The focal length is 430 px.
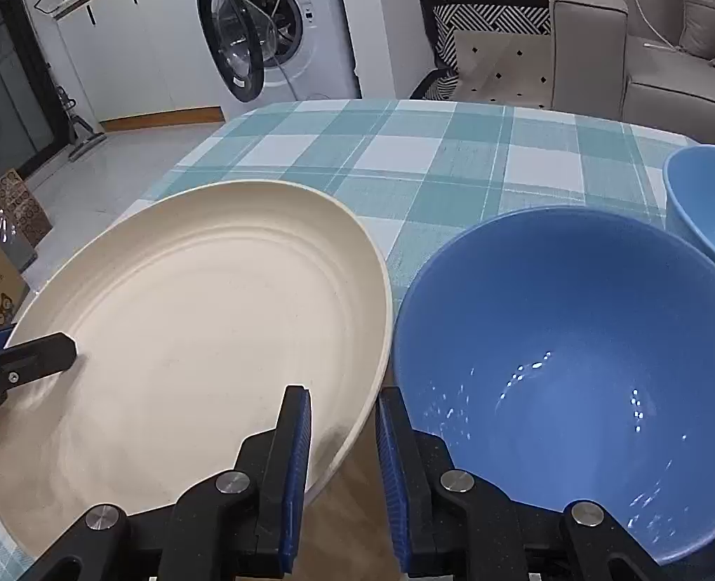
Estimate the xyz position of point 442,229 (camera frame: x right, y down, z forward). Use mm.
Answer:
(67, -48, 334)

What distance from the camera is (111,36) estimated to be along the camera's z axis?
1628 millimetres

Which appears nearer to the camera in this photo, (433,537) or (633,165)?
(433,537)

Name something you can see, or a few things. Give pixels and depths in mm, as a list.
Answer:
- teal-and-white checked table (461, 146): 426 mm
- large cream plate (193, 328): 180 mm

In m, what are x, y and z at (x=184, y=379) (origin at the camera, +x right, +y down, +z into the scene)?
(-0.071, 0.037, 0.165)

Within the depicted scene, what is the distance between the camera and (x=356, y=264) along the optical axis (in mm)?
164

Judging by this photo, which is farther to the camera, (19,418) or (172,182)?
(172,182)

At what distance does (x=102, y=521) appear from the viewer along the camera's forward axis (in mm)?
59

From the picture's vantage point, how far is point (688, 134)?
75.4cm

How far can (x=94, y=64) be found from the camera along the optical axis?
1818mm

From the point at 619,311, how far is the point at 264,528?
204 millimetres

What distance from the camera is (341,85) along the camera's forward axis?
135.8cm

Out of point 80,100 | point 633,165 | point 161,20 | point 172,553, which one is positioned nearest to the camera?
point 172,553

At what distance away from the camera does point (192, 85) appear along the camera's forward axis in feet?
5.652

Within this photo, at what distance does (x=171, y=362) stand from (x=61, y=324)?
0.082 m

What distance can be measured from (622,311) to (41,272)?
1676mm

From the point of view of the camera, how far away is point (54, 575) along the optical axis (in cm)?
4.5

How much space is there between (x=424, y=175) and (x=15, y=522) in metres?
0.399
